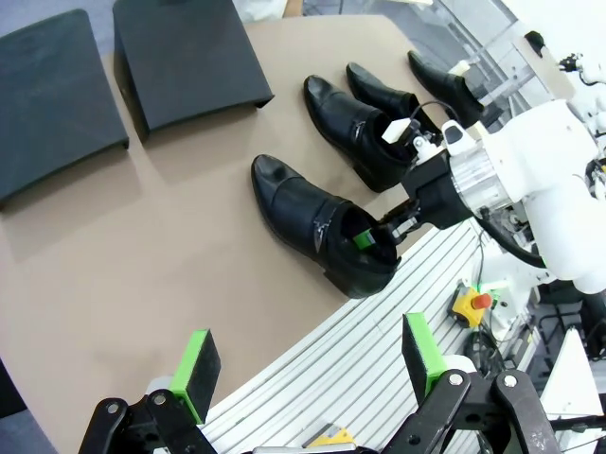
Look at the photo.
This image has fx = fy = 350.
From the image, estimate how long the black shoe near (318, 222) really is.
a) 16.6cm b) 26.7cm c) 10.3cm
b

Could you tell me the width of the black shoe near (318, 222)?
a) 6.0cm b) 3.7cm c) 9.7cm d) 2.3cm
c

